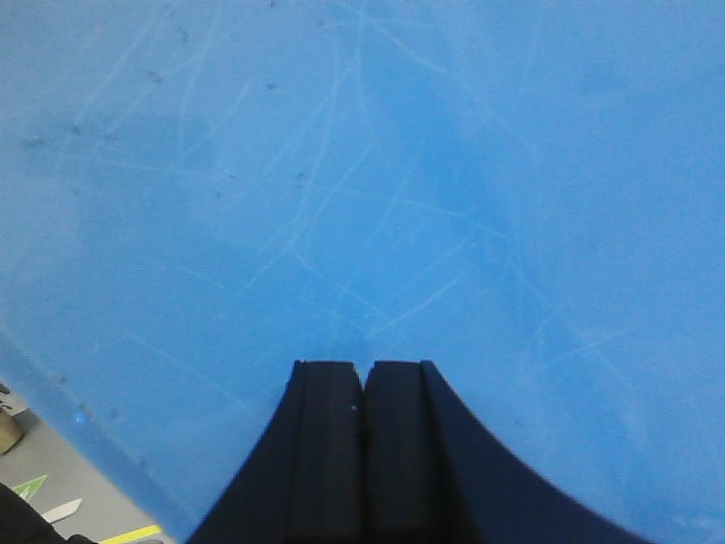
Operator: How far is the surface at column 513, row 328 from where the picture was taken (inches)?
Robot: approx. 6.7in
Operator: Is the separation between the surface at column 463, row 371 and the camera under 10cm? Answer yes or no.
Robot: no
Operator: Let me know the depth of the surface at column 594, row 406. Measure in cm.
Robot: approx. 17.9cm
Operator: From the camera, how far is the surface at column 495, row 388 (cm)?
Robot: approx. 17.6cm
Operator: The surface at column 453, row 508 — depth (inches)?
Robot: approx. 2.9in
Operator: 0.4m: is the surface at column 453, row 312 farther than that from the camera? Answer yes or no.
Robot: no
